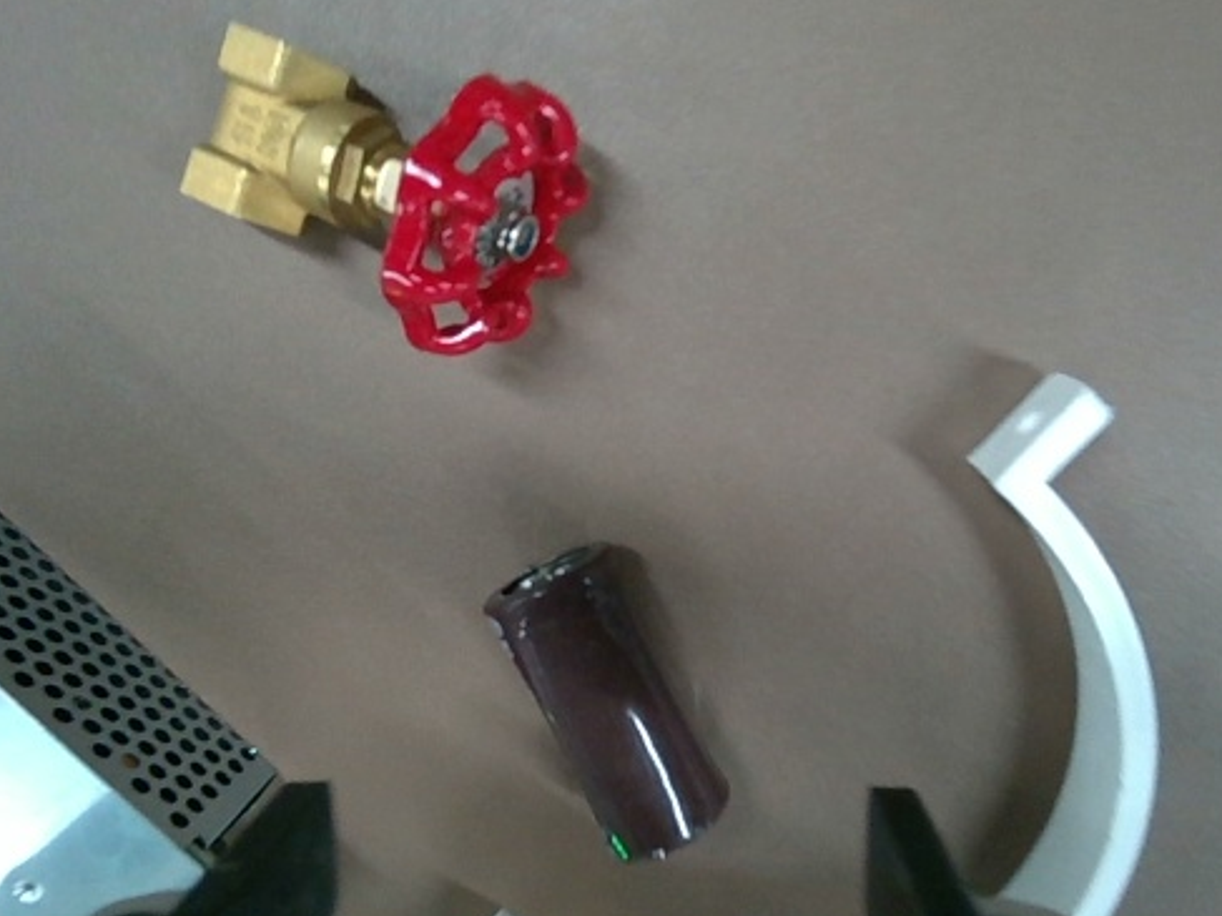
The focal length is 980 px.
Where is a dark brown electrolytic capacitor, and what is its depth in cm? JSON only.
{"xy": [656, 791], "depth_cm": 20.1}
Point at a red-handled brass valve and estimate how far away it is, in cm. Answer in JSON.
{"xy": [478, 202], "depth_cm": 16.1}
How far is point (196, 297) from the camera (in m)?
0.21
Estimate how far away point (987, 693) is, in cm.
21.8
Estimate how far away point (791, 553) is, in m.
0.21
